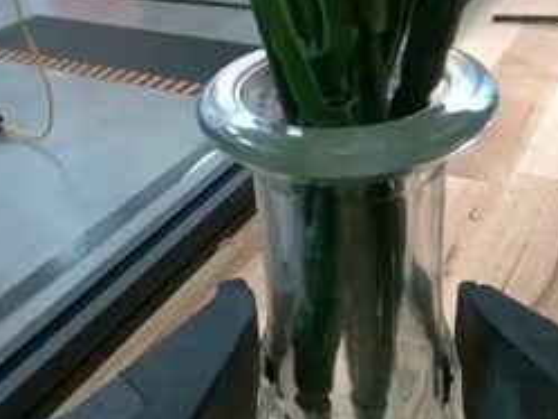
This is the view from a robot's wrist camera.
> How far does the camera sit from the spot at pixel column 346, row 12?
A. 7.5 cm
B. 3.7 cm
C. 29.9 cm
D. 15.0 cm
A. 7.5 cm
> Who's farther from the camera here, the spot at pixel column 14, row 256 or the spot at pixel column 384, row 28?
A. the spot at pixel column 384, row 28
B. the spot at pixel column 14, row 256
B. the spot at pixel column 14, row 256
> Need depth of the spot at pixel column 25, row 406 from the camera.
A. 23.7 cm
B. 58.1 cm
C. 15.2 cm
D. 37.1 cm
A. 23.7 cm
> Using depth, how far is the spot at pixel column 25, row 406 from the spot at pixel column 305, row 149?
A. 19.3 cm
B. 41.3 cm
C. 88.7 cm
A. 19.3 cm
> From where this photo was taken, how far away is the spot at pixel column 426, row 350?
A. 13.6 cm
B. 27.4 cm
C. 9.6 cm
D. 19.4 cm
C. 9.6 cm
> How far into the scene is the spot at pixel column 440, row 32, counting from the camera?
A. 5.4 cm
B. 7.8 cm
B. 7.8 cm
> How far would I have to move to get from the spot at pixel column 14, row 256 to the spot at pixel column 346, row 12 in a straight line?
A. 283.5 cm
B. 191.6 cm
B. 191.6 cm
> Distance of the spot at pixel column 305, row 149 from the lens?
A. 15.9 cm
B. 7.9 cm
B. 7.9 cm
